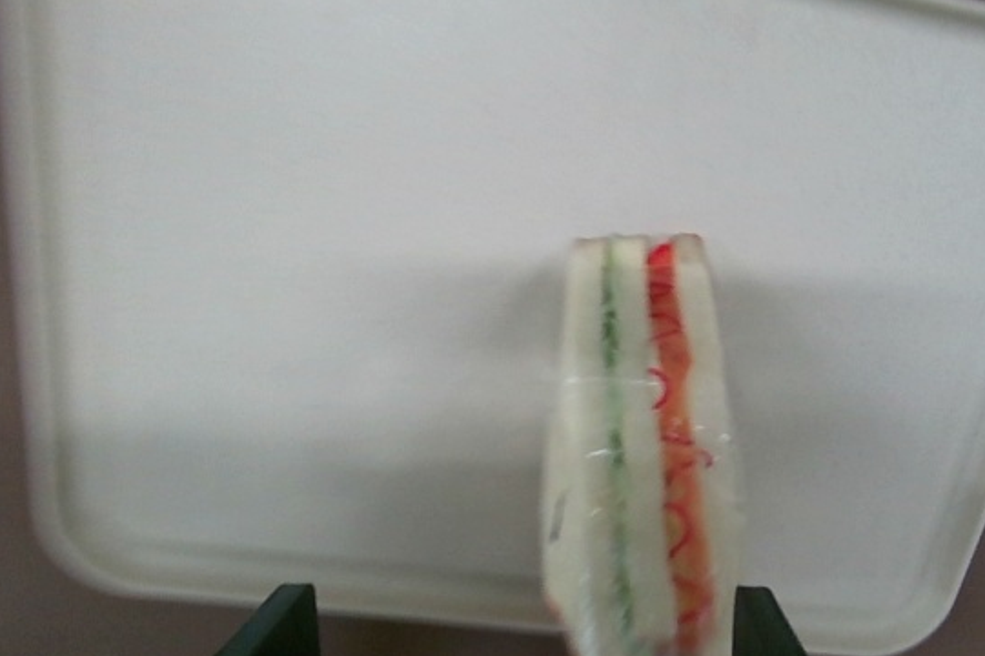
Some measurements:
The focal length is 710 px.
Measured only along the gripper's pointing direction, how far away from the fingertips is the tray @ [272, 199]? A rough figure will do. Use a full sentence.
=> Ignoring sideways offset, the tray @ [272, 199] is ahead of the fingertips along the tool axis by 10 cm.
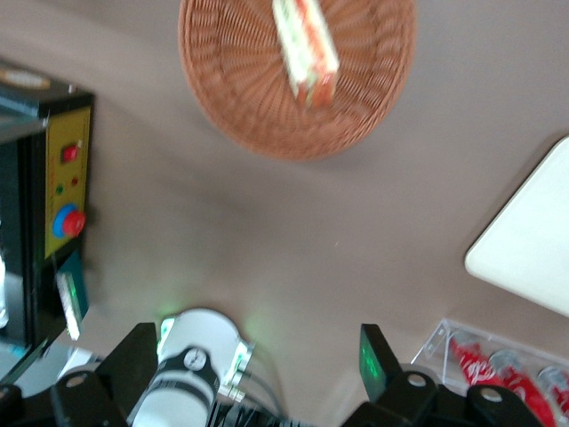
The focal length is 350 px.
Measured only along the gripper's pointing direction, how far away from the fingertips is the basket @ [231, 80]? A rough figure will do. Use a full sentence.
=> Ignoring sideways offset, the basket @ [231, 80] is ahead of the fingertips along the tool axis by 36 cm.
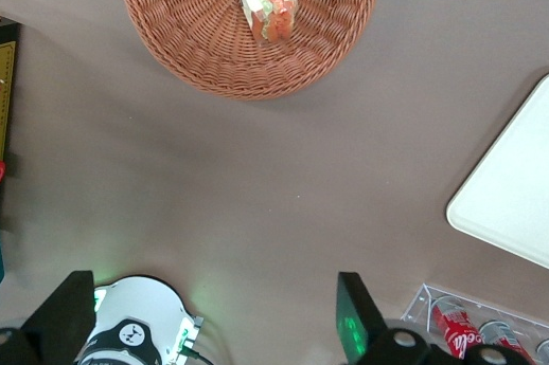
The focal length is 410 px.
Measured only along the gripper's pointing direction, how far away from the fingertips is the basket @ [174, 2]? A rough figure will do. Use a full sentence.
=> Ignoring sideways offset, the basket @ [174, 2] is ahead of the fingertips along the tool axis by 39 cm.
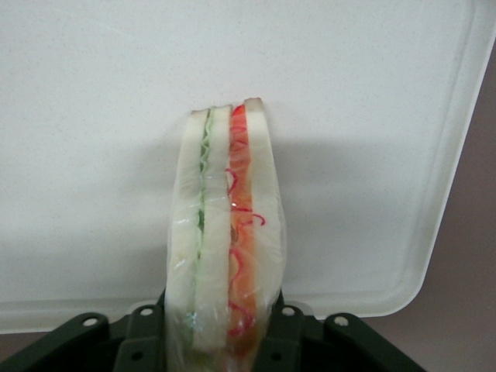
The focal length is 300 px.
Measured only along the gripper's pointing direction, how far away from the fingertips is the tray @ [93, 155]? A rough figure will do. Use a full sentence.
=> Ignoring sideways offset, the tray @ [93, 155] is ahead of the fingertips along the tool axis by 4 cm.
